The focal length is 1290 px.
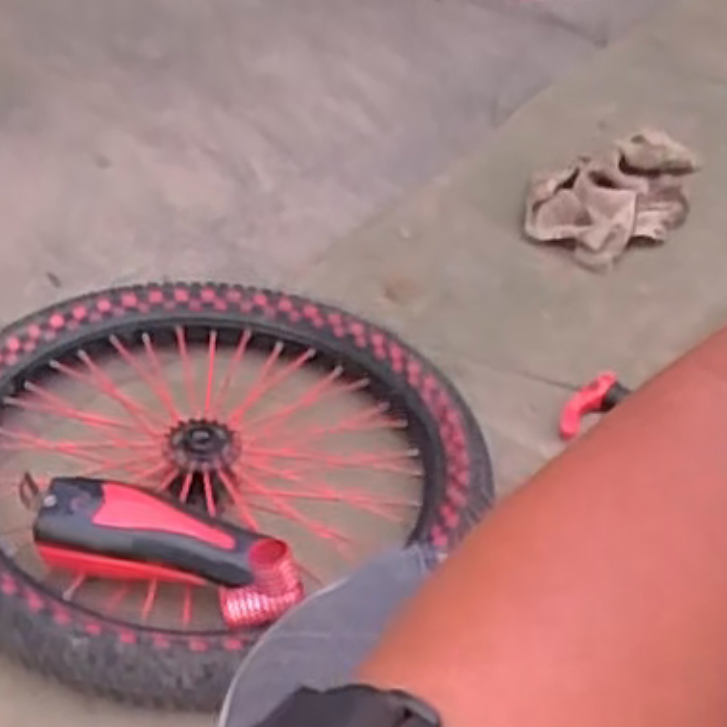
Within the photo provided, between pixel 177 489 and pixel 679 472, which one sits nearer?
pixel 679 472

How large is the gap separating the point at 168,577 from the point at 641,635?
2.422ft

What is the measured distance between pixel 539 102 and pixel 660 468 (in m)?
1.32

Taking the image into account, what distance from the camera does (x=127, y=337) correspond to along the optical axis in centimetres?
122.9

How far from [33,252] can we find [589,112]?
0.67m

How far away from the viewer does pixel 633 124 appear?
1.60 m

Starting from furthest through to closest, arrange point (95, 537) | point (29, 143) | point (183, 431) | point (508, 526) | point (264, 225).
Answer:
point (29, 143) > point (264, 225) > point (183, 431) > point (95, 537) > point (508, 526)

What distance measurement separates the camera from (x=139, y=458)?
107.7 cm

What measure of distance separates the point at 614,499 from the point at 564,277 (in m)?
1.10

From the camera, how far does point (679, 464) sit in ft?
0.96

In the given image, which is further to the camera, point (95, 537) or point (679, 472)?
point (95, 537)

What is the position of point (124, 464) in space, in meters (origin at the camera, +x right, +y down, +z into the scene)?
(-0.200, 0.084, 1.068)

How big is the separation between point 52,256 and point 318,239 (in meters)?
0.29

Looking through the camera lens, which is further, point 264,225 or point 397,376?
point 264,225

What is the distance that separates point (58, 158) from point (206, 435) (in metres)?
0.65

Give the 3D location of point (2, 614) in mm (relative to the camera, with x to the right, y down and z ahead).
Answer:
(-269, 187, 937)

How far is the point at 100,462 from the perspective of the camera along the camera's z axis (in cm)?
109.0

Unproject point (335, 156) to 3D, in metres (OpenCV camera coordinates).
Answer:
(-0.035, -0.245, 1.566)

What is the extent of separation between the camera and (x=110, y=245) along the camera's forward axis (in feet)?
4.70

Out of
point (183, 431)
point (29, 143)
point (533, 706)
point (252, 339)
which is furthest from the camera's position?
point (29, 143)

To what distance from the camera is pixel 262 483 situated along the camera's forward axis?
107.7 centimetres

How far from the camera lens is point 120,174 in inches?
60.55

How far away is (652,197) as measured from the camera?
4.673 ft
